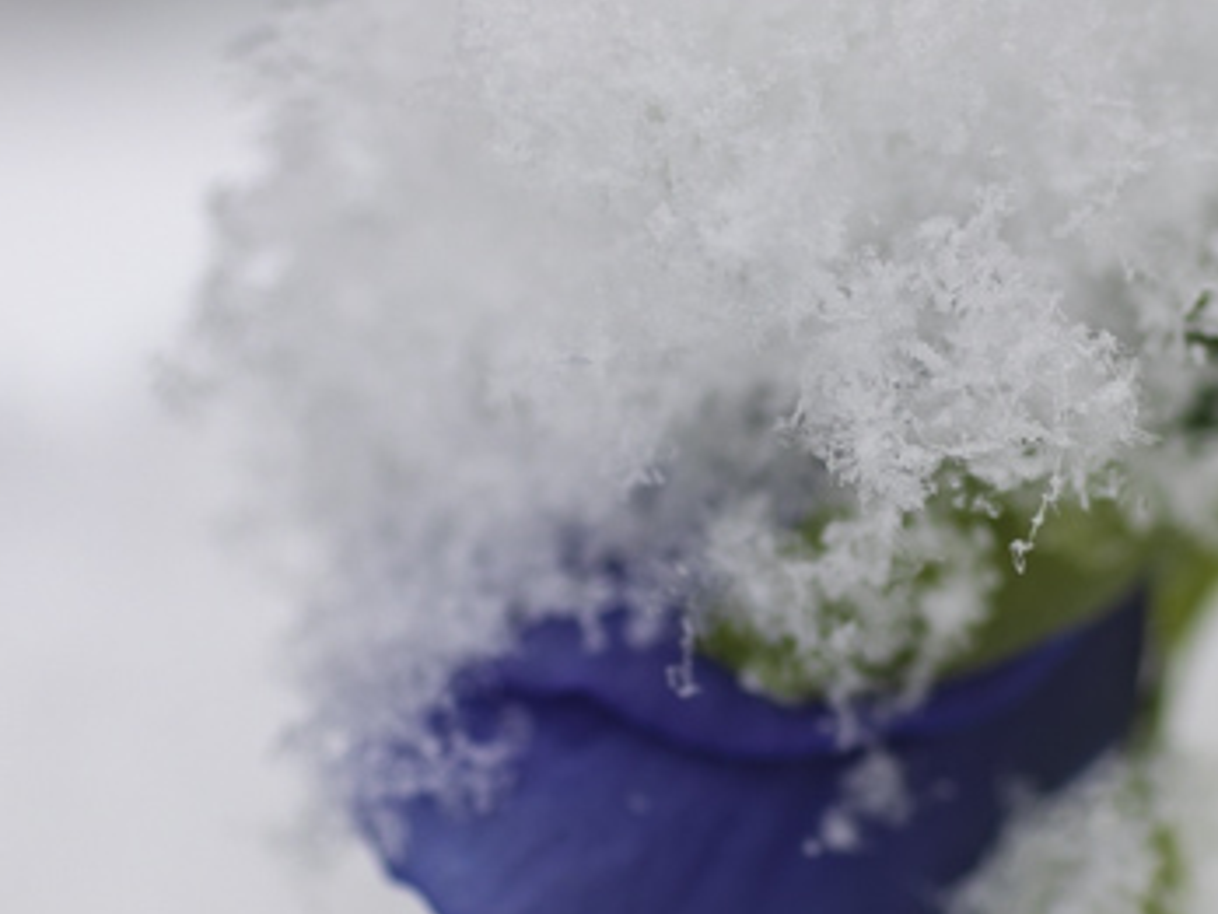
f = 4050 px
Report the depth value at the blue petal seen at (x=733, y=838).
0.088 metres
